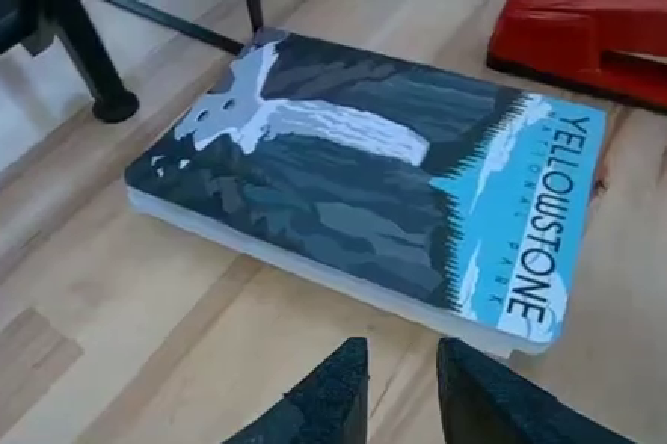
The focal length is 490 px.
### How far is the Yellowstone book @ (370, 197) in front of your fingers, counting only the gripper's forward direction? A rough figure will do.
6 inches ahead.

